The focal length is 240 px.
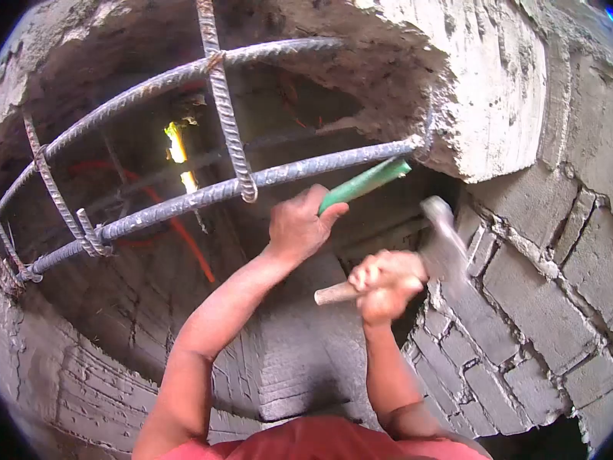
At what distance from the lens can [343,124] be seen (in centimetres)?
29.7

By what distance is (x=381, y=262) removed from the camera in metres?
0.312

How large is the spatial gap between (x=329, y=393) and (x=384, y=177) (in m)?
1.868

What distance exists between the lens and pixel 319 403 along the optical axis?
1.459m

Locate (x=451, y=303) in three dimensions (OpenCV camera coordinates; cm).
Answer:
(51.0, 26.4, 68.7)

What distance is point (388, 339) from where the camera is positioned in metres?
0.323

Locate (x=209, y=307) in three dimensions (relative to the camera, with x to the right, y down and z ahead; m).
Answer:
(-0.153, 0.122, 0.333)

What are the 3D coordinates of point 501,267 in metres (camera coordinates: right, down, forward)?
(0.488, 0.099, 0.432)

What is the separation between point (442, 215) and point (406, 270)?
84 millimetres

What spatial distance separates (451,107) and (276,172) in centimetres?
18.4

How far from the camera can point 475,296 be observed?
0.557 m

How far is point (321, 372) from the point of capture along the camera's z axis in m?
1.859

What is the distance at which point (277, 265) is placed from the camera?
35.3 cm

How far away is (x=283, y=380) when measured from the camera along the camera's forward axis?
183.3 cm

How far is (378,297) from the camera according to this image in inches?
11.78
